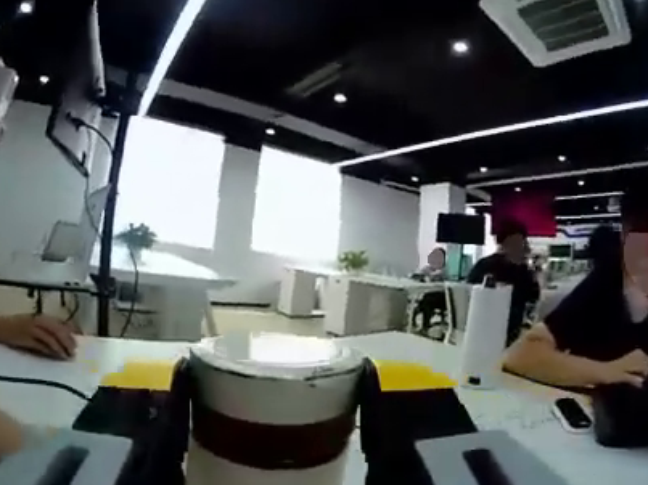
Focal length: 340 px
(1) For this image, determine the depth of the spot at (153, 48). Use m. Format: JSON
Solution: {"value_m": 2.798}
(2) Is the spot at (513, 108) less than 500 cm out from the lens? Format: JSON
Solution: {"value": true}
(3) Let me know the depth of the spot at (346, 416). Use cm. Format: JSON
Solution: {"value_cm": 10.1}
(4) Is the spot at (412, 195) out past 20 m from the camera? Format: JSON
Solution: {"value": false}
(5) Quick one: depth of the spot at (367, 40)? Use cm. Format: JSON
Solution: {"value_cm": 275.0}
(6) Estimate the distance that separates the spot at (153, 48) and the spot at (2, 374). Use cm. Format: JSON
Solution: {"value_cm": 359.5}
